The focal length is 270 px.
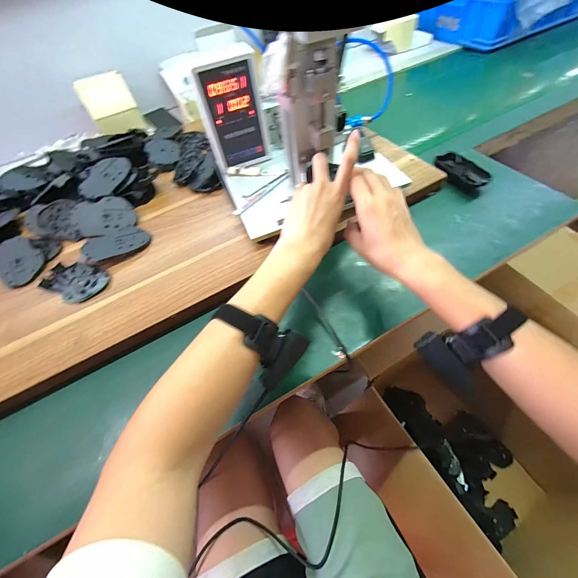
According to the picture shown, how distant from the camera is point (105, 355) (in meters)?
0.385

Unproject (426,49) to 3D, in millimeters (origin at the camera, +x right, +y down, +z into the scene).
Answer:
(519, -903, 1004)

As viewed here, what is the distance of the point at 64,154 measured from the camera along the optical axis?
707mm

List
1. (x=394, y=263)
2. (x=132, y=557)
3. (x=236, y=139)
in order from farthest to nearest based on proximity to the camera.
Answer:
(x=236, y=139), (x=394, y=263), (x=132, y=557)

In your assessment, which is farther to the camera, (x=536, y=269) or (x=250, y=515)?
(x=536, y=269)

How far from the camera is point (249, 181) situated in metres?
0.532

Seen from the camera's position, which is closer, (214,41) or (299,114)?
(299,114)

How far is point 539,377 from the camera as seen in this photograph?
0.240 m

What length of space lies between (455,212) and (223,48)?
89.3cm

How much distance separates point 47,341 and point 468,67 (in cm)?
146.3

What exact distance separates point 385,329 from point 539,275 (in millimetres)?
770

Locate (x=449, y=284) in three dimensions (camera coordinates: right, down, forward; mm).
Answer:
(172, -5, 285)

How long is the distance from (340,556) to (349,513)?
48 millimetres

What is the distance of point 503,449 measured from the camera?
35.10 inches

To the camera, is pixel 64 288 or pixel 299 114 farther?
pixel 64 288

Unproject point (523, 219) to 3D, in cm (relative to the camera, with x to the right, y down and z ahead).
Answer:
(41.9, -12.3, 47.6)

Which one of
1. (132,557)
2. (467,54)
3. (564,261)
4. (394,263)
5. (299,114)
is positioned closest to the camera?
(132,557)

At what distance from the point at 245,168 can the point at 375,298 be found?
0.361 metres

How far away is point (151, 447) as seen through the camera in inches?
7.78

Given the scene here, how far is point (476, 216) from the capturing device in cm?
49.1

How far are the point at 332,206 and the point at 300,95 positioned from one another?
6.60 inches

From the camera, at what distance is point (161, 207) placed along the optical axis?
0.556 metres

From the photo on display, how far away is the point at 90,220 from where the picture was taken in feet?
1.692
